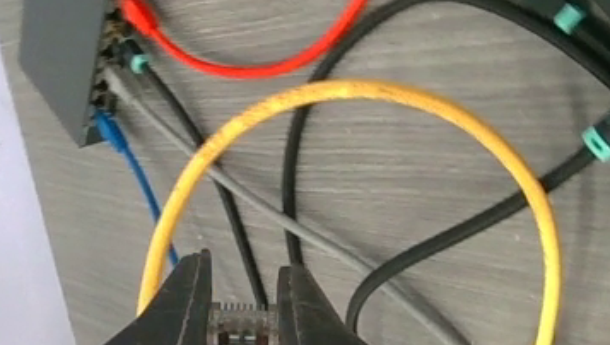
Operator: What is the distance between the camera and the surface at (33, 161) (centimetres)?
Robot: 67.0 centimetres
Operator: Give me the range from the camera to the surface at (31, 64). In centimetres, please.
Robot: 54.9 centimetres
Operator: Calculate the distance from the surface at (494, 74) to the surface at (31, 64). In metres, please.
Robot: 0.382 metres
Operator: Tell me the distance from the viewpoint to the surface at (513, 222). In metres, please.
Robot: 0.306 metres
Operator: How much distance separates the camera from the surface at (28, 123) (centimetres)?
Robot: 65.4 centimetres
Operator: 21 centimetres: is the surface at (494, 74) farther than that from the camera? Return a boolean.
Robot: true
